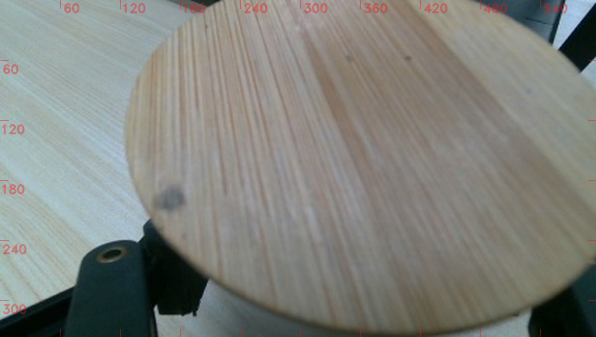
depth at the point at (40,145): 0.15 m
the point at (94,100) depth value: 0.17 m
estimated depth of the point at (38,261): 0.12 m
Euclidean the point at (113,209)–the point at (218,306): 0.06 m
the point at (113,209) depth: 0.13 m
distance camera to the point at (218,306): 0.11 m
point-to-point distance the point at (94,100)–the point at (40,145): 0.04 m
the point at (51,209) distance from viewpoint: 0.13 m
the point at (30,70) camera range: 0.18 m
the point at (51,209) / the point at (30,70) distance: 0.11 m
